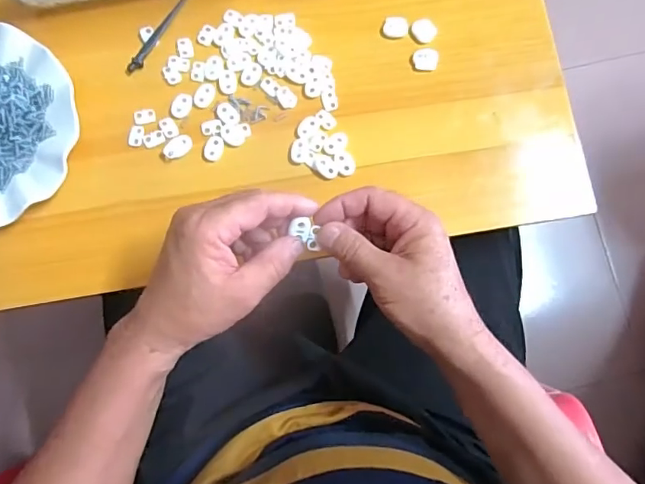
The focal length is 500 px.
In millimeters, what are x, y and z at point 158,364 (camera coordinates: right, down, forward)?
(-106, 79, 326)

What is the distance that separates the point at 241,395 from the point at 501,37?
0.420 metres

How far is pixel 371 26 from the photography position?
18.56 inches

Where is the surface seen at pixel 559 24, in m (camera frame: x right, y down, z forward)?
(0.536, -0.492, 1.141)

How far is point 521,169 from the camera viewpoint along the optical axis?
18.26 inches

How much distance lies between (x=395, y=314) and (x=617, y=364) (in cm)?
82.3

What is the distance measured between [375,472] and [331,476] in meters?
0.034

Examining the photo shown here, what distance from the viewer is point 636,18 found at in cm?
104.1

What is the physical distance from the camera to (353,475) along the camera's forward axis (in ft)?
1.205

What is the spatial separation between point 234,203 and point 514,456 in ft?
0.831

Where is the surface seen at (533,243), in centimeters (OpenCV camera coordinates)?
(42.8, 0.4, 102.2)

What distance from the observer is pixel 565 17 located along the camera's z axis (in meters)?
1.137

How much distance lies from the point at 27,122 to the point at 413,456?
1.395 ft

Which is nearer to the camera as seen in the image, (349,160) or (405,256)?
(405,256)

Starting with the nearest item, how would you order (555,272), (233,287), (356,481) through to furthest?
(233,287)
(356,481)
(555,272)

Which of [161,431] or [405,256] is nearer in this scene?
[405,256]

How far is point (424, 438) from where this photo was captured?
1.566ft

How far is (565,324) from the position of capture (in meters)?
1.004

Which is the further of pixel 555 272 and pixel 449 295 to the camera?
pixel 555 272

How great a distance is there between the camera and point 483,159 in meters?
0.467

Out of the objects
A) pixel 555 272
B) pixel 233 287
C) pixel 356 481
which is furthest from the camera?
pixel 555 272

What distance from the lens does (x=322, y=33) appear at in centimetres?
47.0

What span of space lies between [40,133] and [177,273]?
0.744 ft
